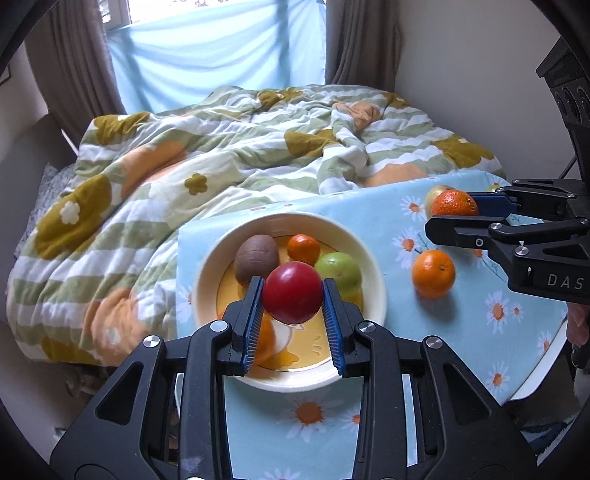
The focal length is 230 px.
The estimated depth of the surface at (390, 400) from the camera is 0.043 metres.
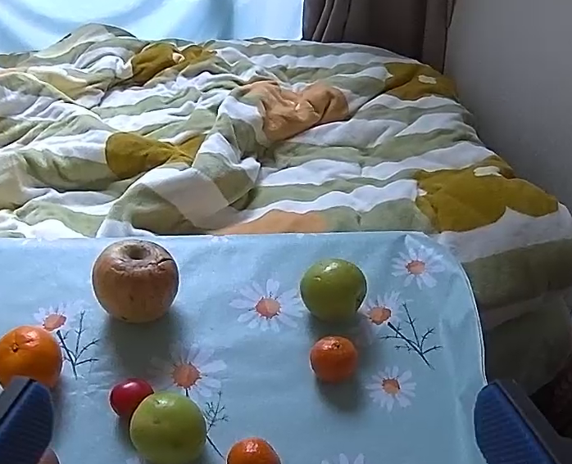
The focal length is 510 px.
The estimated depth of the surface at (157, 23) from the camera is 1.524 metres.
